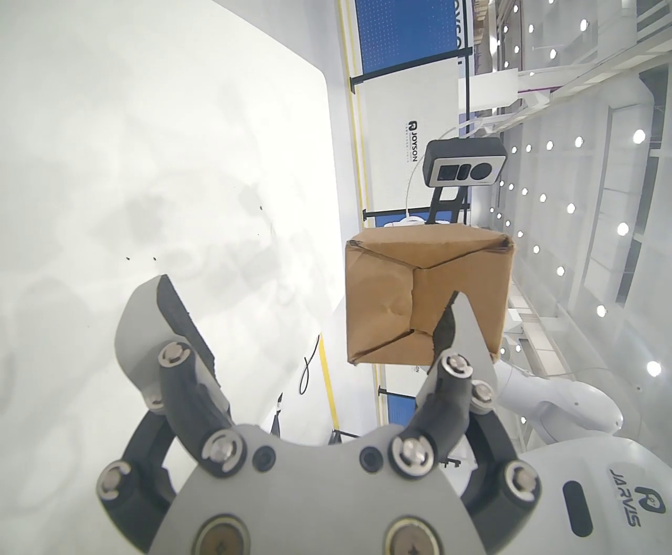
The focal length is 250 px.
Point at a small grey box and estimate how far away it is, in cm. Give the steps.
Location: (474, 161)
Edge pixels: (464, 138), (466, 185)
Size in pixels = sqrt((466 - 464)**2 + (185 - 138)**2) = 47 px
Real size ~ 4.2 cm
Distance = focal length * real size / size in pixels = 250 * 4.2 / 47 = 22.3 cm
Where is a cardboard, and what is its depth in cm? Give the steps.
Location: (402, 274)
Edge pixels: (346, 295), (507, 293)
Size in pixels = sqrt((507 - 346)**2 + (295 - 293)**2) = 161 px
Real size ~ 8.7 cm
Distance = focal length * real size / size in pixels = 250 * 8.7 / 161 = 13.5 cm
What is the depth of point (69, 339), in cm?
18.2
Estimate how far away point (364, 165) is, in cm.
291.0
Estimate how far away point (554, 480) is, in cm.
30.6
